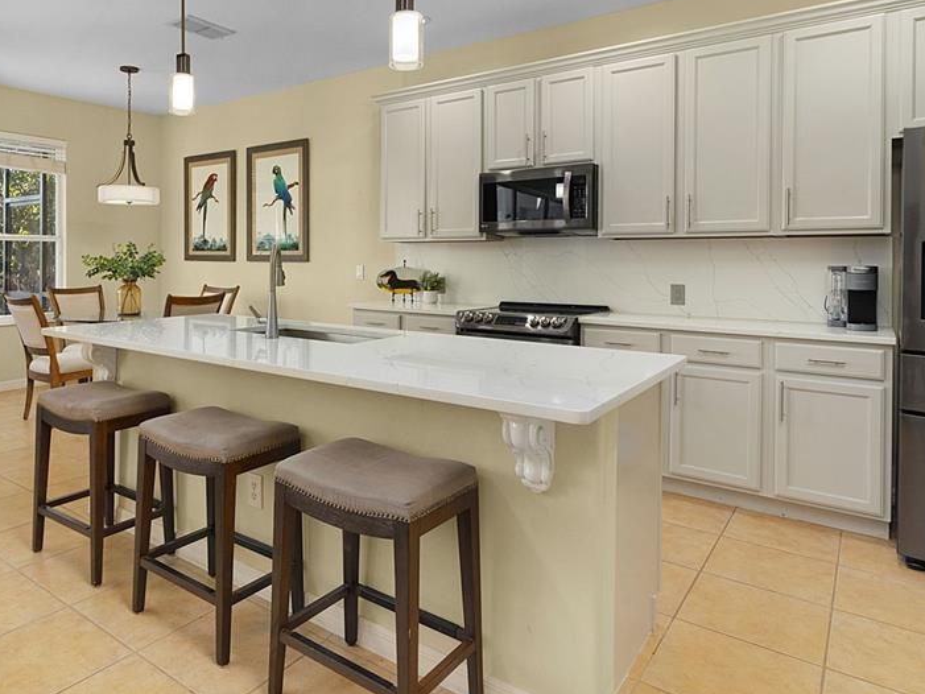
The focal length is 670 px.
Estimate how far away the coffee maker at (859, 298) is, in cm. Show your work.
Edges: (862, 265), (862, 330)
Actual size ~ 30.8 cm
Size in pixels = 330 - 265 = 65 px
Distance = focal length * actual size / size in pixels = 670 * 30.8 / 65 = 317.5 cm
